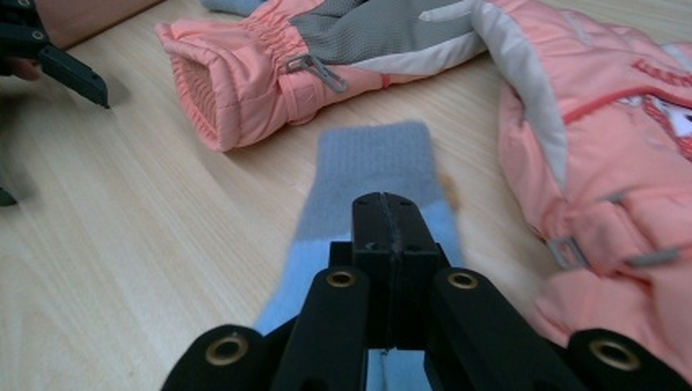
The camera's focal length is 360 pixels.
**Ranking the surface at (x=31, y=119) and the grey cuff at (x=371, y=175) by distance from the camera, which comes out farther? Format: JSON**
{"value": "surface at (x=31, y=119)"}

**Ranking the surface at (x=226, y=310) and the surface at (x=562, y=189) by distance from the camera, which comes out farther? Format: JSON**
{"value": "surface at (x=226, y=310)"}

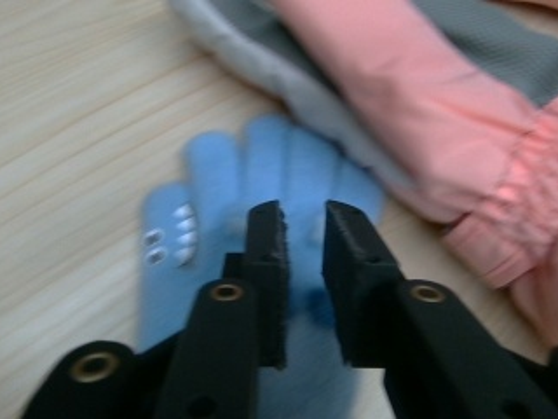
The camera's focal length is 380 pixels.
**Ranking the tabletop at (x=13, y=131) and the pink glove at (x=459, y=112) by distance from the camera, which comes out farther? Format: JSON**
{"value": "tabletop"}

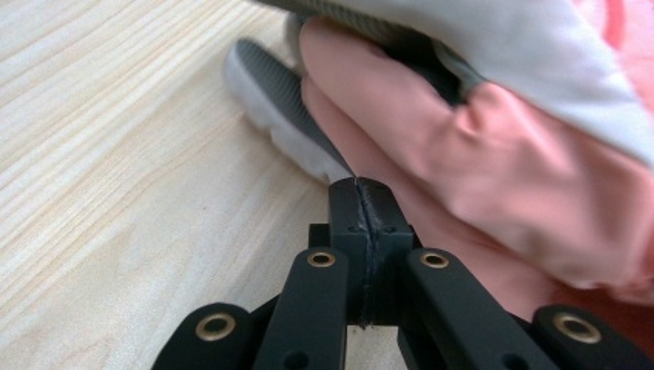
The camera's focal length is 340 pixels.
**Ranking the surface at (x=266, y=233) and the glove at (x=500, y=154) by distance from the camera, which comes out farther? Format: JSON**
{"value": "surface at (x=266, y=233)"}

